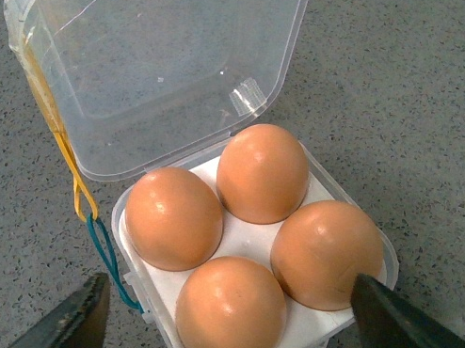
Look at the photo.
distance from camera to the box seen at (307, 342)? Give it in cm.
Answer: About 14.2 cm
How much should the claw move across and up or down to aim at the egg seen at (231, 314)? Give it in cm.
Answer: Right: 0.4 cm / down: 2.8 cm
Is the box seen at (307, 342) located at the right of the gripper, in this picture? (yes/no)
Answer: Yes
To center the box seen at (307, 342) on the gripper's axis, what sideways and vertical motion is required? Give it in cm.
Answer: Right: 3.5 cm / down: 4.8 cm
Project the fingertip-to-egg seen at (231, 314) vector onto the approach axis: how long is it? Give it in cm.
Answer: About 1.5 cm
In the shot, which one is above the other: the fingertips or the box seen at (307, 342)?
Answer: The fingertips
